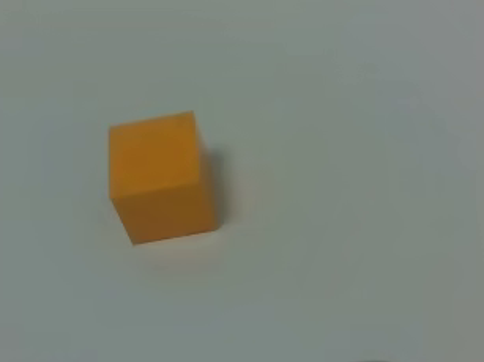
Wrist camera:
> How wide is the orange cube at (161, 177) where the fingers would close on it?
4.4 centimetres
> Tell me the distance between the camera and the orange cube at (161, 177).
40.9 centimetres
